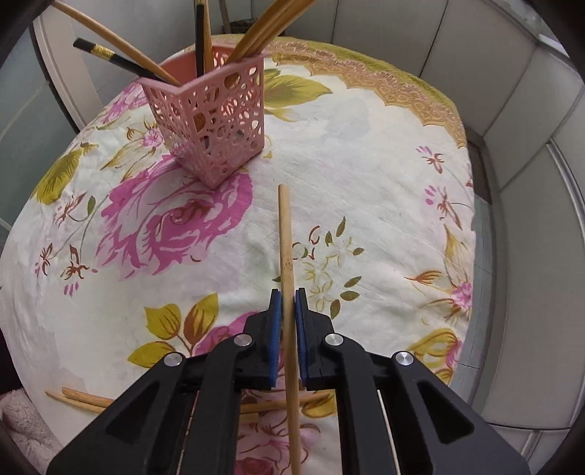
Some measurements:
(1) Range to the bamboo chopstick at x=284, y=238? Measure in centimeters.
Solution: 15.0 centimetres
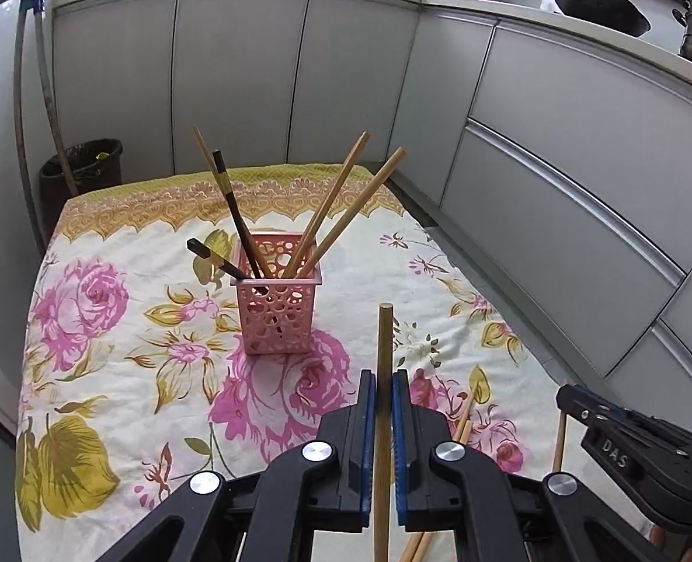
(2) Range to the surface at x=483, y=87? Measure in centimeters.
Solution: 84.3 centimetres
